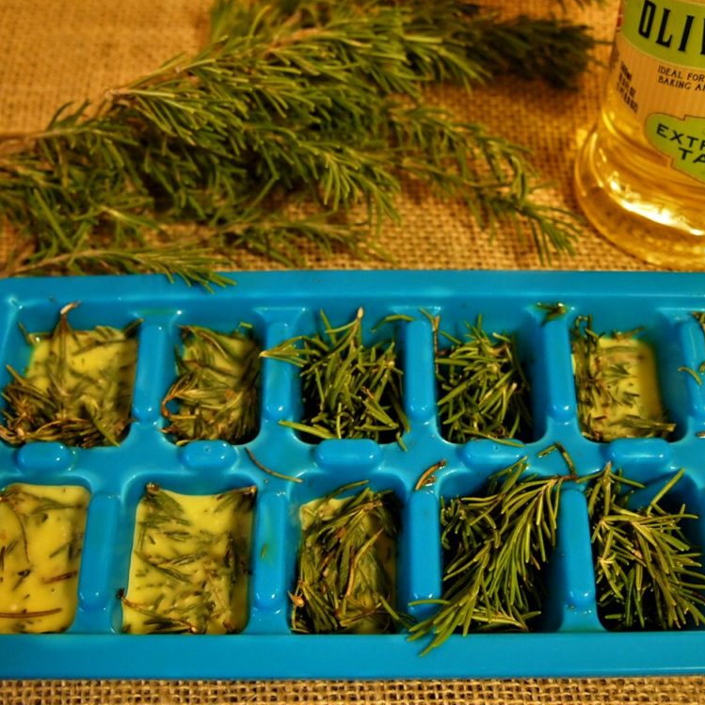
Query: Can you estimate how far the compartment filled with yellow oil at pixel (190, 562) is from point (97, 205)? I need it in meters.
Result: About 0.105 meters apart.
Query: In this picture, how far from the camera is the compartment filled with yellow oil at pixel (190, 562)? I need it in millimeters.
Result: The camera is 353 millimeters from the compartment filled with yellow oil at pixel (190, 562).
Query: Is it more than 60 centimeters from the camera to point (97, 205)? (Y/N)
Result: N
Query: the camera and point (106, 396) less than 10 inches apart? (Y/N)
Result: N
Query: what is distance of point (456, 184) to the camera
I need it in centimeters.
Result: Looks like 41.2 centimeters.
